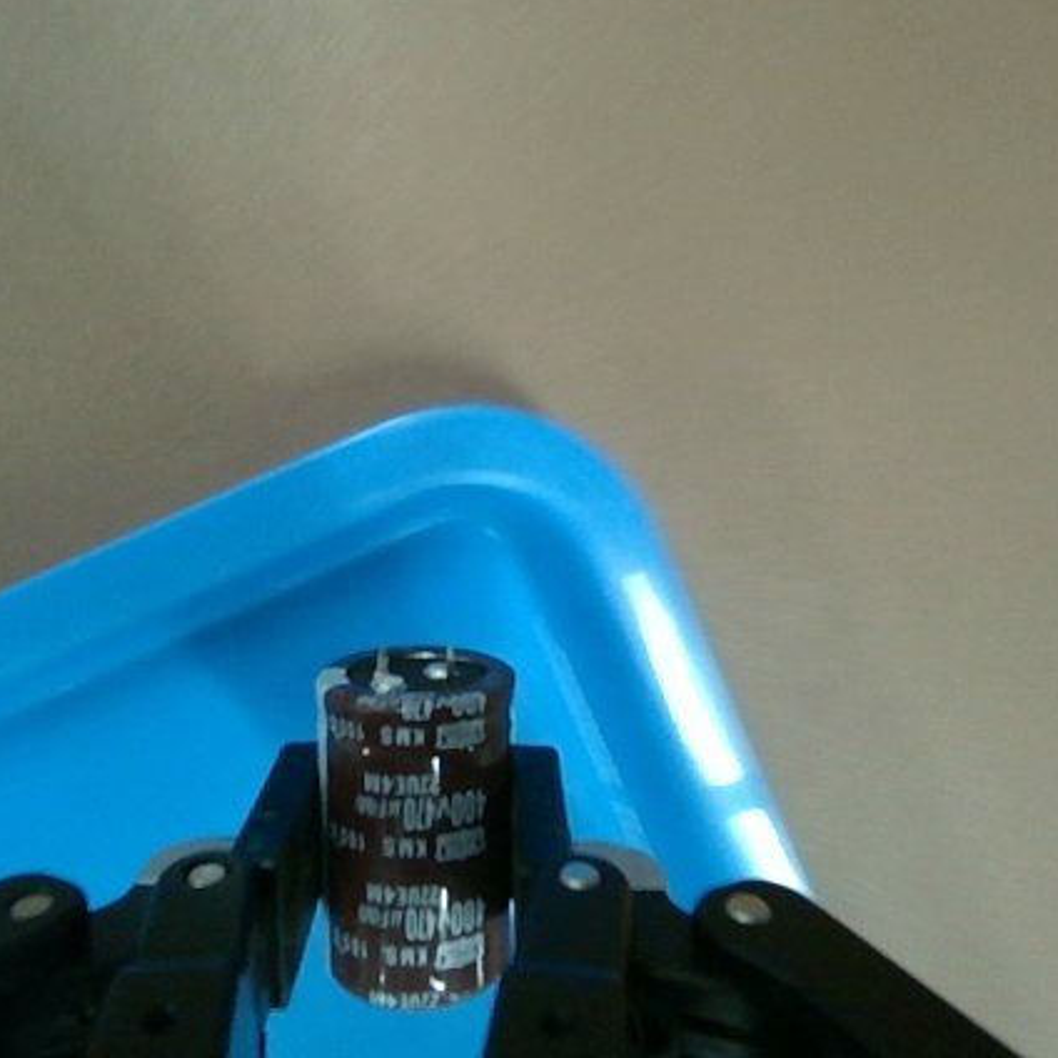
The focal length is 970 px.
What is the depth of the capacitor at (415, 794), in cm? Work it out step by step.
True size ≈ 5.1 cm
Opposite edges: (415, 647), (415, 1009)
Size in pixels = 1009 - 647 = 362 px
Distance = focal length × true size / size in pixels = 970 × 5.1 / 362 = 13.7 cm
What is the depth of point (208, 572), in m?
0.16
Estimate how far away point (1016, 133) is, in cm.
19.8
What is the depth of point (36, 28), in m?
0.18
